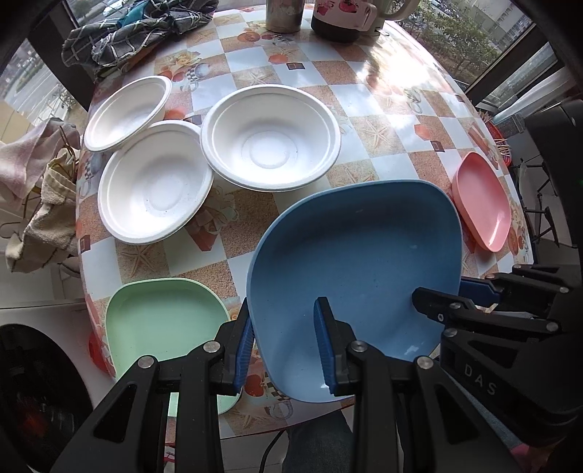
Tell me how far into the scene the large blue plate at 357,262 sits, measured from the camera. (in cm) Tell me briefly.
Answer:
Close to 13.4cm.
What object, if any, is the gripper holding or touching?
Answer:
A large dark blue plate.
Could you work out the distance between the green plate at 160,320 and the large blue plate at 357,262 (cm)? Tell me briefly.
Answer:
About 18.5cm.
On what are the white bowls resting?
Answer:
The white bowls are resting on a patterned, checkered tablecloth.
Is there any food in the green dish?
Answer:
No, it is empty.
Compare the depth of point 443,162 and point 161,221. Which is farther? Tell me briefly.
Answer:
It would be point 443,162.
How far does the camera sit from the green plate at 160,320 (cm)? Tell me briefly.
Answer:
Its depth is about 18.5cm.
